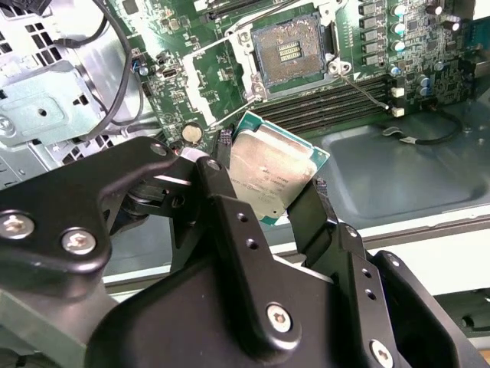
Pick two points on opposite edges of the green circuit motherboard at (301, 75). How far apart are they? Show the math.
Physical size ~ 29.8 cm
Edge pixels: (142, 75), (461, 75)
Size in the image = 461 - 142 = 319 px
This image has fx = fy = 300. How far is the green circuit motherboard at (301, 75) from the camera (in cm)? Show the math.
Depth = focal length * physical size / size in the image = 300 * 29.8 / 319 = 28.0 cm
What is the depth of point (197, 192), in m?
0.107
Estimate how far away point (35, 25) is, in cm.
25.8
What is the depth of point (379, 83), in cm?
28.3
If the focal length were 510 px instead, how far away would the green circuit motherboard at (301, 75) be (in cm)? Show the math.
Depth = focal length * physical size / size in the image = 510 * 29.8 / 319 = 47.6 cm
